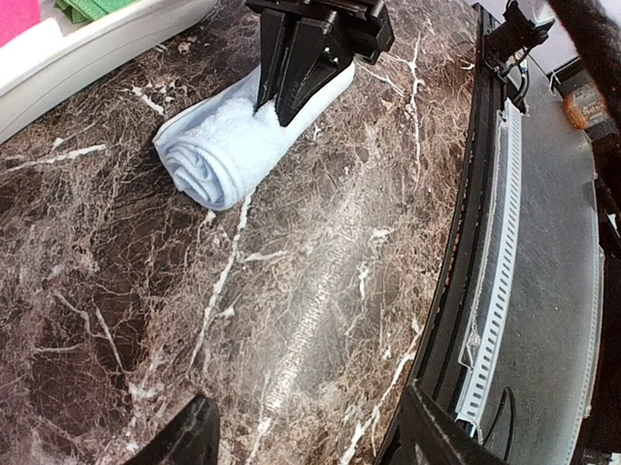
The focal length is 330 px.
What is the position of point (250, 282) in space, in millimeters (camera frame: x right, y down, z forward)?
(-38, 36, 242)

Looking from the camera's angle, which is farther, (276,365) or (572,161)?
(572,161)

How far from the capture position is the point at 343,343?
0.849ft

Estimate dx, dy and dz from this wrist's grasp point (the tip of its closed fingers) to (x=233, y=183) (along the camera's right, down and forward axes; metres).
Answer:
(-0.045, -0.085, 0.108)

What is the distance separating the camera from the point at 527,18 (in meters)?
0.390

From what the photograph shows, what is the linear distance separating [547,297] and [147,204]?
522 millimetres

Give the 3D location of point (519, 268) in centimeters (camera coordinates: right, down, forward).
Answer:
(28.8, 4.7, 37.6)

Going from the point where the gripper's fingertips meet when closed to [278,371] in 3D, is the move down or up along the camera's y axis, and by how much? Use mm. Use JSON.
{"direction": "down", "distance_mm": 49}

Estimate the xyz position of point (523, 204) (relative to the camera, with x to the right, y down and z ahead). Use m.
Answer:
(0.326, -0.042, 0.416)

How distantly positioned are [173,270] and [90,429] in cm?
13.2

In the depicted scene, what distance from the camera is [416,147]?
34.8 centimetres

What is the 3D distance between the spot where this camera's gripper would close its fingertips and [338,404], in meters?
0.175

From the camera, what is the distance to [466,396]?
0.295 metres

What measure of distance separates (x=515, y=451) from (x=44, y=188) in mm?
583

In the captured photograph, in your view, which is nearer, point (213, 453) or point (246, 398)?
point (213, 453)

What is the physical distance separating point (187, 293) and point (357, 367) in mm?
148

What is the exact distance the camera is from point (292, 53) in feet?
0.642

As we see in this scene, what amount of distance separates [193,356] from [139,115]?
0.189 m

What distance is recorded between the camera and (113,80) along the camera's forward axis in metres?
0.230

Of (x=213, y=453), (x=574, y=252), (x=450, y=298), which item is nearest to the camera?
(x=213, y=453)

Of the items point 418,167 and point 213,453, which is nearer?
point 213,453

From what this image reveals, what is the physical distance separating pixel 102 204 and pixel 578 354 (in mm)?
707

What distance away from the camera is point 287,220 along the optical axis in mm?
265

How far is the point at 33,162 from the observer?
19.1cm

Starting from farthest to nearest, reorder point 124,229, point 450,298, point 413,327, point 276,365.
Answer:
point 450,298 → point 413,327 → point 276,365 → point 124,229

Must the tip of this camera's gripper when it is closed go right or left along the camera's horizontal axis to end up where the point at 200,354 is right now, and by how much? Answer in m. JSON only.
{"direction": "left", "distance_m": 0.074}

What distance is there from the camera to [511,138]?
1.483ft
